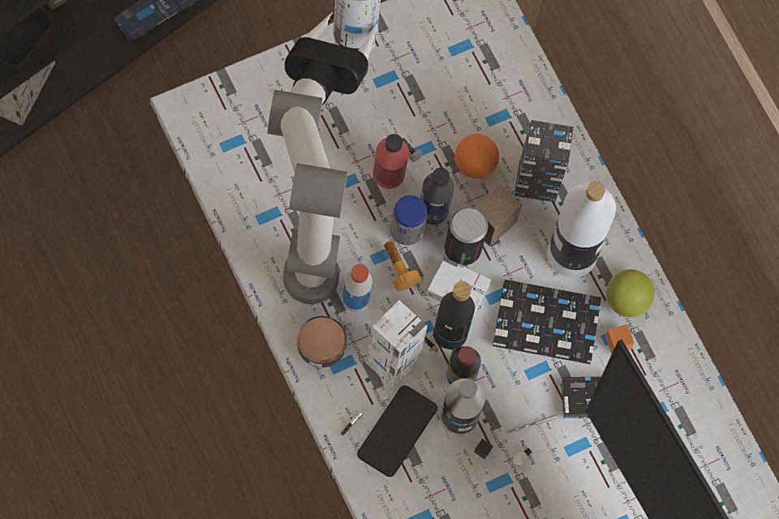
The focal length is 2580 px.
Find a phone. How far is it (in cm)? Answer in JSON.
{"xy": [397, 431], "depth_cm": 442.2}
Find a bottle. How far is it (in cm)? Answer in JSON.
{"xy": [390, 161], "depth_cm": 447.8}
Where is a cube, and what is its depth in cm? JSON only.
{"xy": [618, 335], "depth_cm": 447.7}
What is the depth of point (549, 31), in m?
5.133
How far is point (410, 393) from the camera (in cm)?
444.6
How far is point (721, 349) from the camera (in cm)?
493.6
